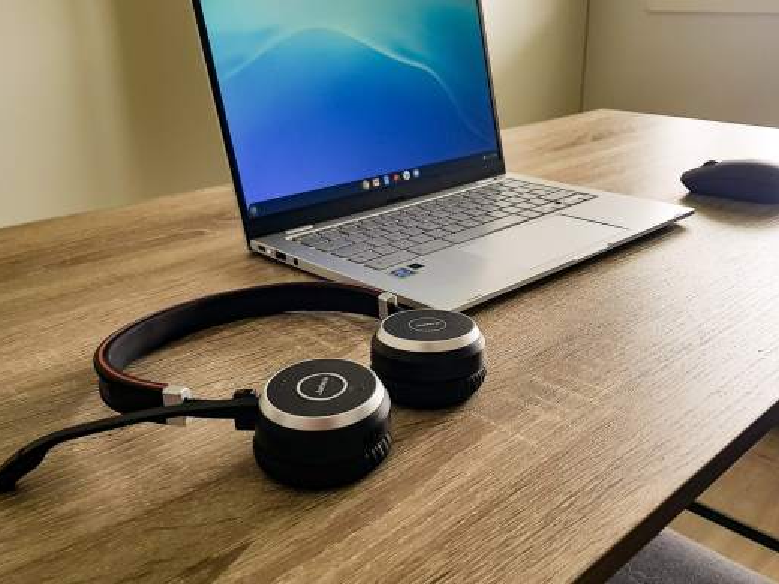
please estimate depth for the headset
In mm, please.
501

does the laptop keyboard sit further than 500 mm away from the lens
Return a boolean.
true

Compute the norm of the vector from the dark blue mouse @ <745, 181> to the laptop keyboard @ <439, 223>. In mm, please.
275

